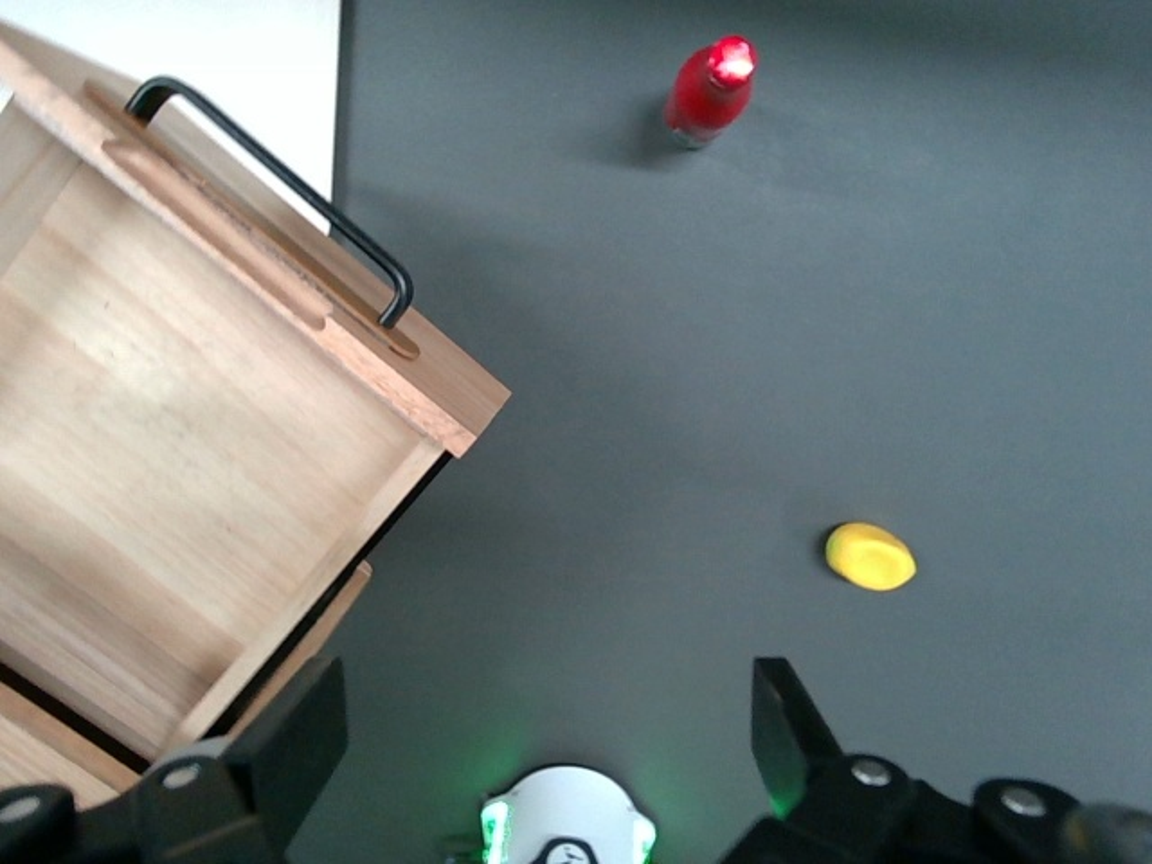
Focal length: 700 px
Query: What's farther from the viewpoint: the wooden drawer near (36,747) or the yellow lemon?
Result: yellow lemon
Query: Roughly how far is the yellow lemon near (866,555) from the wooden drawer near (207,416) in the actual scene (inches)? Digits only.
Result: 21.9
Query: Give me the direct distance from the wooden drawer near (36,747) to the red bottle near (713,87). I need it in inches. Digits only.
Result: 21.4
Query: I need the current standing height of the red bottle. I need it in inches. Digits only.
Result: 6.8
